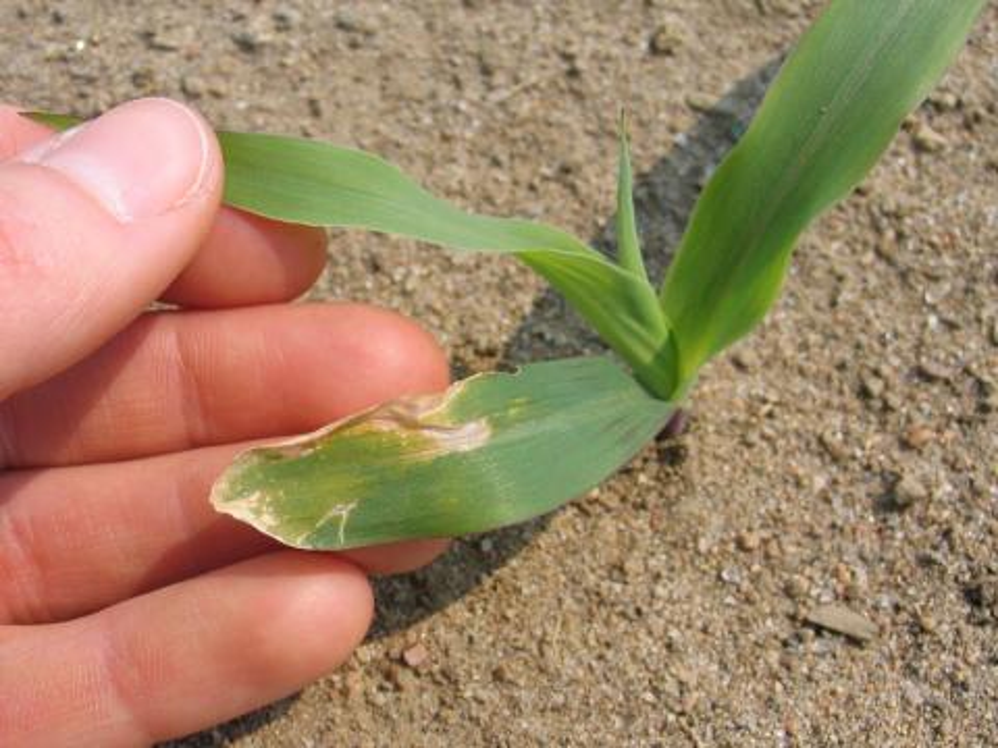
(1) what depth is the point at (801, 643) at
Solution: 20.2 cm
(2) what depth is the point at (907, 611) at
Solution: 20.2 cm
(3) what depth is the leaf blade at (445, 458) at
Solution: 18.1 cm
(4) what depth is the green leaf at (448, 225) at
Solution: 18.2 cm
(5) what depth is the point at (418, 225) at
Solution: 18.0 cm
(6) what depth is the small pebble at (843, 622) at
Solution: 20.2 cm
